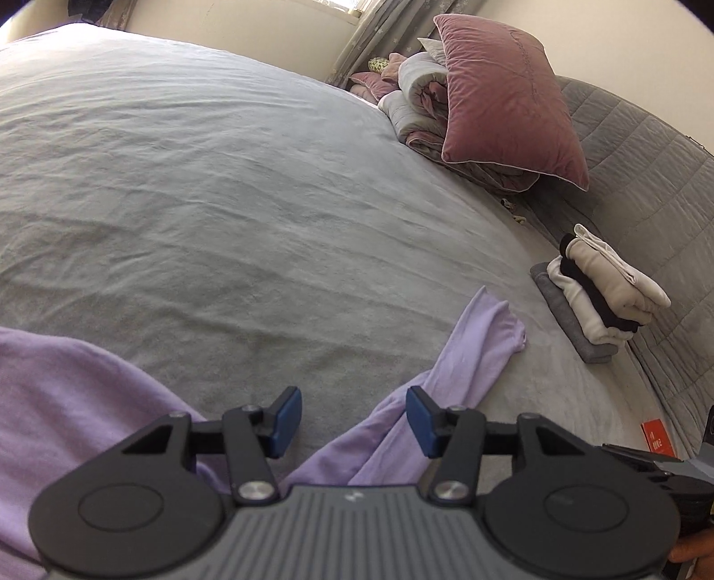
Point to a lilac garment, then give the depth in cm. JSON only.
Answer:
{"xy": [469, 357], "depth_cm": 26.4}

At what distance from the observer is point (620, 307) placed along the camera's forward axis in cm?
38.5

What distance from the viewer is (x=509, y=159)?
27.77 inches

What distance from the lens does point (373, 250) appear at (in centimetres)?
32.0

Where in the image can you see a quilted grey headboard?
(647, 179)

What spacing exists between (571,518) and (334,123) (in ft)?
2.507

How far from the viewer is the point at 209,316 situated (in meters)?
0.175

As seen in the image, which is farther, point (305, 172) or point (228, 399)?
point (305, 172)

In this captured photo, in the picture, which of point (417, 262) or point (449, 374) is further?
point (417, 262)

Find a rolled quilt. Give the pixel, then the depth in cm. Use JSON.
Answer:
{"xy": [422, 107], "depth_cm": 82.3}

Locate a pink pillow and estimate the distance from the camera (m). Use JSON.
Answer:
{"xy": [504, 98], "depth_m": 0.646}

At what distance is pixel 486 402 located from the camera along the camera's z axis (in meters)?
0.241

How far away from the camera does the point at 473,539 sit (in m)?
0.044

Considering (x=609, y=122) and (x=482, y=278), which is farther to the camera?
(x=609, y=122)

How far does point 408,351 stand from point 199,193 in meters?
0.213

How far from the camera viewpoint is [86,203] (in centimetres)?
17.5

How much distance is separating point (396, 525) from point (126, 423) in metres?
0.113

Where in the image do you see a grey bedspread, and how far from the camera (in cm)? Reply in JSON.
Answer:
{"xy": [223, 201], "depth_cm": 25.6}

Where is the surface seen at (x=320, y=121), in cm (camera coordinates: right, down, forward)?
(-7.1, -40.9, 61.9)

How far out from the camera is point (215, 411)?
141 millimetres

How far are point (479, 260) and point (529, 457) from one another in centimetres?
42.5

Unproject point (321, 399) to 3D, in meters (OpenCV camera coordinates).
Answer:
(-0.018, 0.046, 0.178)
